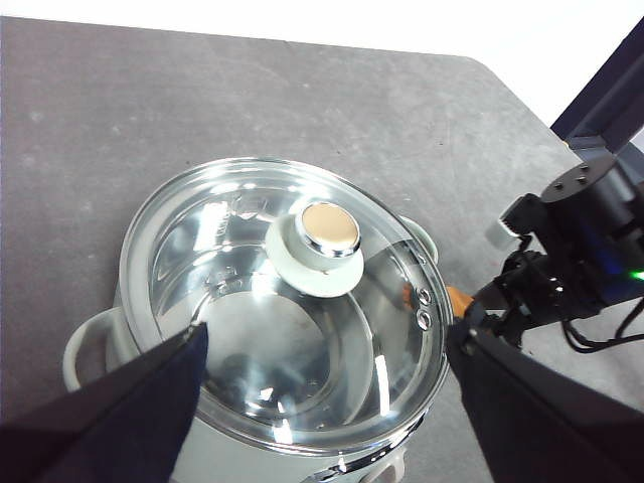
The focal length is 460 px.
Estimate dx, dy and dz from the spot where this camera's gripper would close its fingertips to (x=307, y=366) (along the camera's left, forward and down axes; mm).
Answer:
(20, 283, 86)

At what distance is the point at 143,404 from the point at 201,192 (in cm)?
27.5

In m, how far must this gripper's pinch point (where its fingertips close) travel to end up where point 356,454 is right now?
0.17

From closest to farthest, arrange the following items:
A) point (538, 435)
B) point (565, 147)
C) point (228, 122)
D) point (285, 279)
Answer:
point (538, 435) < point (285, 279) < point (228, 122) < point (565, 147)

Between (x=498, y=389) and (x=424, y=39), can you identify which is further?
(x=424, y=39)

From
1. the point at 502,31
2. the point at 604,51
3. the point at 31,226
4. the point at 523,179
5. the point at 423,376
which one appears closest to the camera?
the point at 423,376

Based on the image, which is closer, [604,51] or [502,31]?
[502,31]

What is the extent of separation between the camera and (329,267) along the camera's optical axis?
0.29 metres

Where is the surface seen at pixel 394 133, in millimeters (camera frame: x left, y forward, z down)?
(-110, 767, -183)

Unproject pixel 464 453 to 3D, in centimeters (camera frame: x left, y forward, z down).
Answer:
(-13.0, 44.4, 20.4)

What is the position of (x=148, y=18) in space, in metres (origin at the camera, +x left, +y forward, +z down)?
(0.273, 0.693, -0.338)

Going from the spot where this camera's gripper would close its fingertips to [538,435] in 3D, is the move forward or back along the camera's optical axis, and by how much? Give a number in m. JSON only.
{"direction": "back", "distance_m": 0.045}

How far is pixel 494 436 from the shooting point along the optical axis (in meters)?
0.10

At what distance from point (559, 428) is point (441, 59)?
1.10 meters

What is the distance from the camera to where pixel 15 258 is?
15.83 inches

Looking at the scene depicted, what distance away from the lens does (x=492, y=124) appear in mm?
932

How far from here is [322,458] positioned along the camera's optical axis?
255mm

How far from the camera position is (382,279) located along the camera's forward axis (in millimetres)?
419

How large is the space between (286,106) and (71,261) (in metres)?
0.40

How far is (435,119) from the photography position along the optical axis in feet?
2.80

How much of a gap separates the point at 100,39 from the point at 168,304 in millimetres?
486

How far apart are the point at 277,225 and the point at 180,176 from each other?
0.09 metres

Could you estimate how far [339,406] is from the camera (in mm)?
379

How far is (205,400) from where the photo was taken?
0.25 metres

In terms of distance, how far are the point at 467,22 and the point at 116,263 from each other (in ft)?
3.12

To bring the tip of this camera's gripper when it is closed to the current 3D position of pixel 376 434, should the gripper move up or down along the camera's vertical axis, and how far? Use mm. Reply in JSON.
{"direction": "down", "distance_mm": 88}

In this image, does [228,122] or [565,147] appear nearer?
[228,122]
